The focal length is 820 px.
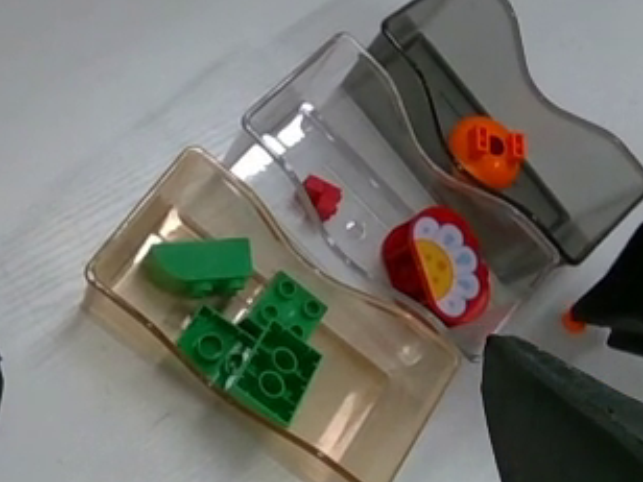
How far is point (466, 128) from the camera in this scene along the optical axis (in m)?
0.490

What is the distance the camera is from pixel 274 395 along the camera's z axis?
0.367 m

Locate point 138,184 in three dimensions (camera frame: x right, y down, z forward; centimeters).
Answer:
(-9.5, -2.9, 41.9)

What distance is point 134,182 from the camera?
419 millimetres

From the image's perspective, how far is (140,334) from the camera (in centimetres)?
39.7

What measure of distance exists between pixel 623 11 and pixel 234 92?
29.7 centimetres

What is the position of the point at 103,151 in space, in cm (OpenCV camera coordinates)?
(-11.3, -4.6, 41.8)

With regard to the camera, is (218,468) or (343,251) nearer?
(218,468)

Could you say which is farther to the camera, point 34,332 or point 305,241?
point 305,241

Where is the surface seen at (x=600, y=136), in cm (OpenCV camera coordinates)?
(15.3, -5.7, 46.2)

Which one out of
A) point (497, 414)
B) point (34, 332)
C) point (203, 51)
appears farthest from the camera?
point (203, 51)

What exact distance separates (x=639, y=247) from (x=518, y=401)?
13.45 inches

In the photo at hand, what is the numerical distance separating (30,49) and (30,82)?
0.019 metres

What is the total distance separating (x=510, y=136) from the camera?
492mm

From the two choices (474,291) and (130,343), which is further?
(474,291)

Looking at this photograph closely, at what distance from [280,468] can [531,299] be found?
17.8cm

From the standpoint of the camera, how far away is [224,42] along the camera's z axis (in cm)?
46.2

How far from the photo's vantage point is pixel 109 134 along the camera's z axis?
42.2cm

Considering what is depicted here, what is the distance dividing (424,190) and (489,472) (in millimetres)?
162

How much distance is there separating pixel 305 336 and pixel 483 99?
200 millimetres

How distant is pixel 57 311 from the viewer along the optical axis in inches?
15.18

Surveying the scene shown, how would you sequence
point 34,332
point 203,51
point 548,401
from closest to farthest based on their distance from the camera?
1. point 548,401
2. point 34,332
3. point 203,51

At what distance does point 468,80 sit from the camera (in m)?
0.508
